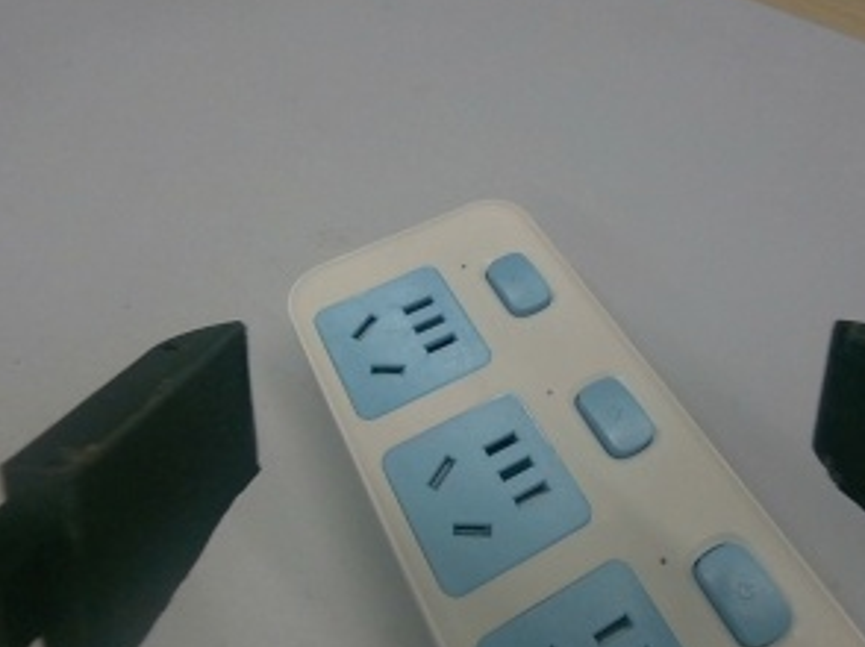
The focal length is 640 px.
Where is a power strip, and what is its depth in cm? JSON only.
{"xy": [589, 545], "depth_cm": 12.7}
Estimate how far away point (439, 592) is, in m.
0.123
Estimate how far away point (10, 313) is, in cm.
19.8
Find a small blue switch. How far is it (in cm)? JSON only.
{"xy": [516, 280], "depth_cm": 16.4}
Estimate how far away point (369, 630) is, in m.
0.145
